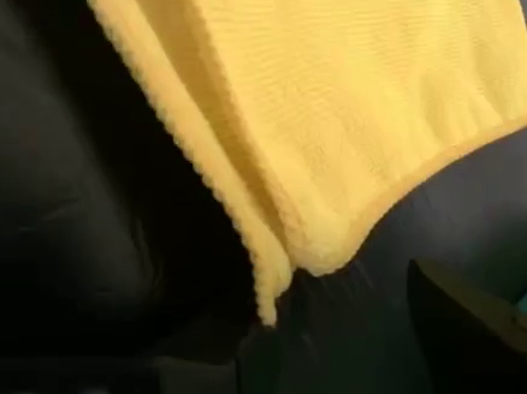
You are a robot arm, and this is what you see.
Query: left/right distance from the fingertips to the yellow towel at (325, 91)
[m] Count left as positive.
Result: +0.006
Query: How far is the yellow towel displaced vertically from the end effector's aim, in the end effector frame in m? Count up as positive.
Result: +0.047
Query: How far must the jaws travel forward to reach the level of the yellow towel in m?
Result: 0.025
